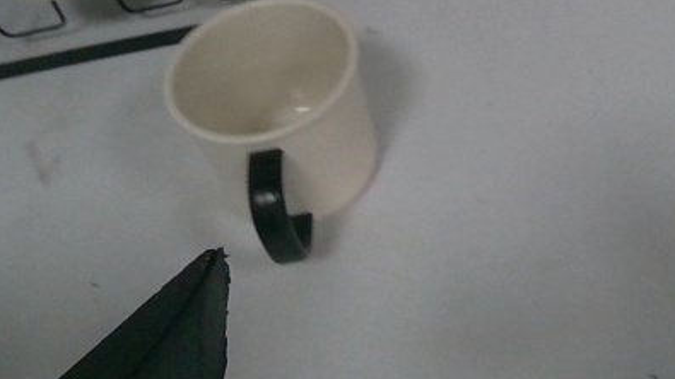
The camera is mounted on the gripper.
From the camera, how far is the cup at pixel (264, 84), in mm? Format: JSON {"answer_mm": 397}
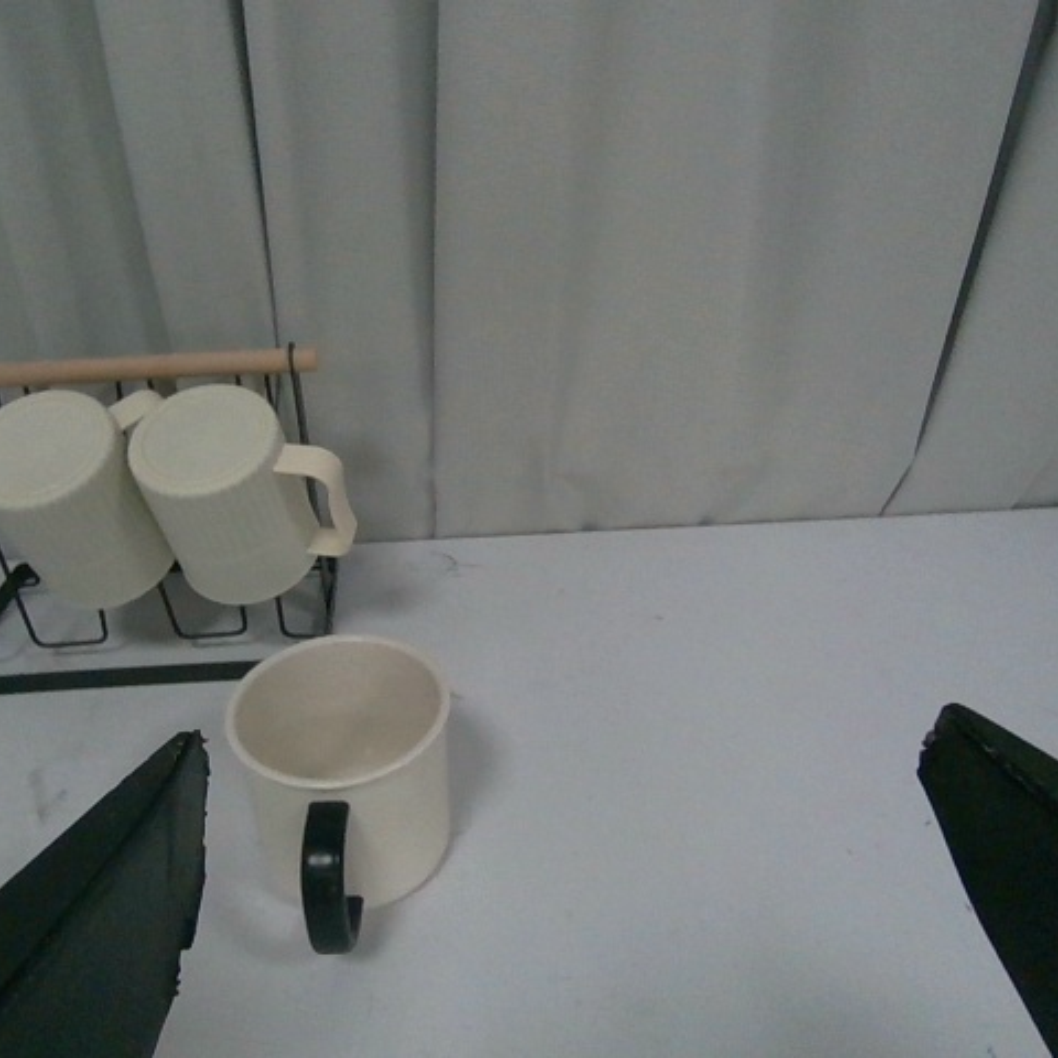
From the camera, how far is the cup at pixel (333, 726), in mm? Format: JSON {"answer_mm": 436}
